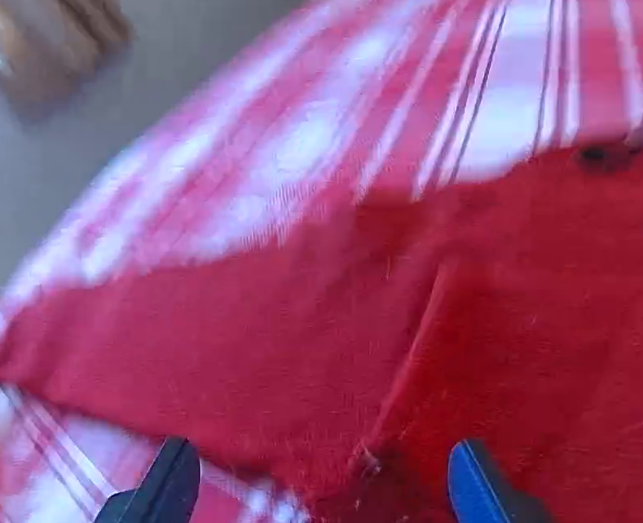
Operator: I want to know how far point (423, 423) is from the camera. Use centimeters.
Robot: 16
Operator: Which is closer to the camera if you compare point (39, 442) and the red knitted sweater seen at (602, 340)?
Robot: red knitted sweater seen at (602, 340)
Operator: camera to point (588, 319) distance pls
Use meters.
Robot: 0.16
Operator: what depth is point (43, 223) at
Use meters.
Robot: 1.25
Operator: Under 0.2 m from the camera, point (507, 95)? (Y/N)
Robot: N.
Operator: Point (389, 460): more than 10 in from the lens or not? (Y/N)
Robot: N.
